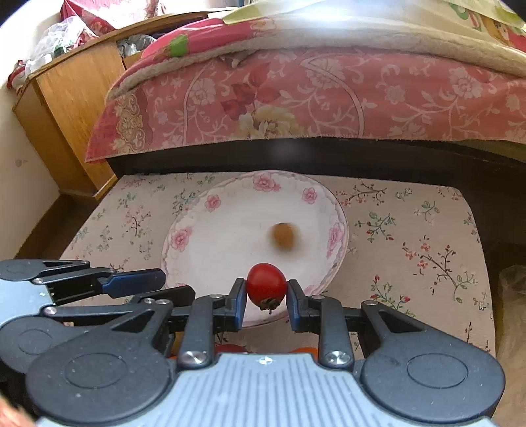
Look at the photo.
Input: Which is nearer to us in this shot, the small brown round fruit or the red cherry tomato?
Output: the red cherry tomato
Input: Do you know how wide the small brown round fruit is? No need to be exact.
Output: about 0.03 m
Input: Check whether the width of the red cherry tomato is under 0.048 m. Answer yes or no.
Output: yes
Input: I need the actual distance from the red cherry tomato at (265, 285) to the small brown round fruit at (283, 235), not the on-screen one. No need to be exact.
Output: about 0.12 m
